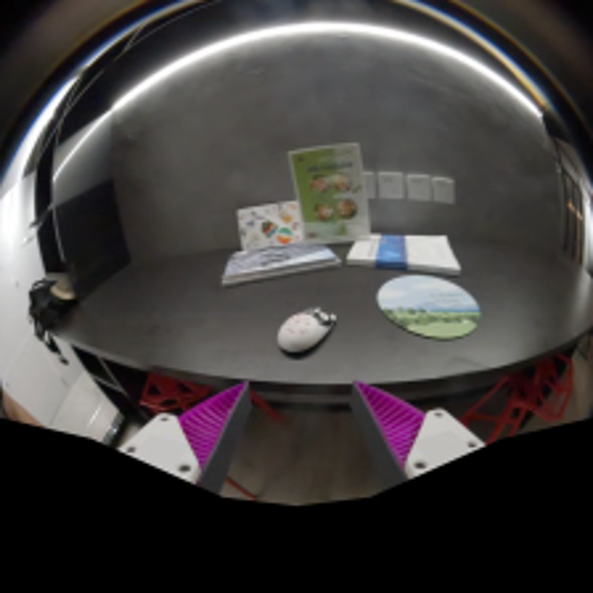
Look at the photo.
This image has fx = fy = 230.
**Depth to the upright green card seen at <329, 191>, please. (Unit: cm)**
Somewhere near 65.0 cm.

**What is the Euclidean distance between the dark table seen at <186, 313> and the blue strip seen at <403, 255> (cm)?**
Around 55.1 cm.

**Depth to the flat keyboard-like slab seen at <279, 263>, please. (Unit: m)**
Maybe 0.622 m.

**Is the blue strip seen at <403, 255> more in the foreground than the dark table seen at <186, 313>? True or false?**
false

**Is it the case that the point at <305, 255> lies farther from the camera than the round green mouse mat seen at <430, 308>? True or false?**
true

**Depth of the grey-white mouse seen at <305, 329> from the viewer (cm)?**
Approximately 33.4 cm.

